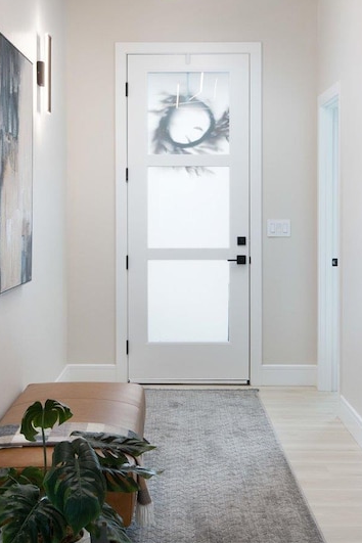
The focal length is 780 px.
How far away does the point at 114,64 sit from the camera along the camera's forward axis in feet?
17.4

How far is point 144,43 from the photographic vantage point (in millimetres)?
5272

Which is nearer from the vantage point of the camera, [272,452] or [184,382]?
[272,452]

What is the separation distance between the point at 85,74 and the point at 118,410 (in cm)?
276

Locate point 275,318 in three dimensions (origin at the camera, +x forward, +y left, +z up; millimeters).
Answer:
(5456, -656, -323)

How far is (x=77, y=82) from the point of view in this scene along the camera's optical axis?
5.30 m

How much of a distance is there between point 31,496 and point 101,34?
3.72 meters

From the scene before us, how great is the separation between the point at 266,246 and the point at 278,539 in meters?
2.70

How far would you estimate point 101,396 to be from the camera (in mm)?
3584

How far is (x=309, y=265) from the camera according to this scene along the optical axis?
5.42 m

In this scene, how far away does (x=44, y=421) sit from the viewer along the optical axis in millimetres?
2520

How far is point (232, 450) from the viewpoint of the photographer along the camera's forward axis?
406 centimetres

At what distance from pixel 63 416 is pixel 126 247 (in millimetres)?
2951

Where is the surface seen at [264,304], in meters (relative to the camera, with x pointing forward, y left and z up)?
(5.44, -0.58, -0.22)

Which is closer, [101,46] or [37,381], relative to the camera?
[37,381]

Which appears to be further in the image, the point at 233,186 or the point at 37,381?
the point at 233,186

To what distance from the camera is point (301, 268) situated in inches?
214

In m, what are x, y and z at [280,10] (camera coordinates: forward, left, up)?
(5.27, -0.69, 1.79)

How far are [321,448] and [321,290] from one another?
1.49 m

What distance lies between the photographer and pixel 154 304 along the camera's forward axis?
544 cm

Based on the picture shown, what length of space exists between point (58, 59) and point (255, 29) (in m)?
1.38
